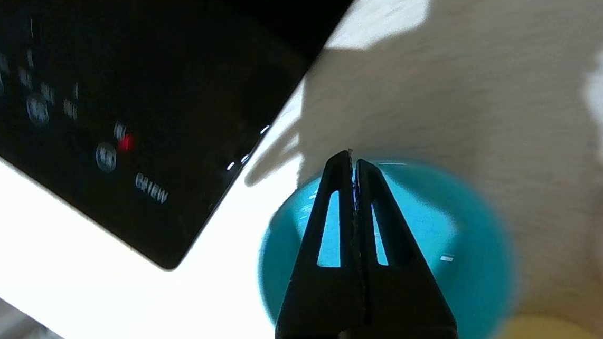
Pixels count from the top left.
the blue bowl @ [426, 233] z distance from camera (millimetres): 188
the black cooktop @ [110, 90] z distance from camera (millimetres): 201
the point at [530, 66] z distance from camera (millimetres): 176
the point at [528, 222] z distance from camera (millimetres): 194
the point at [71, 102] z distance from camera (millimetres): 205
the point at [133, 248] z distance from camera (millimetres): 229
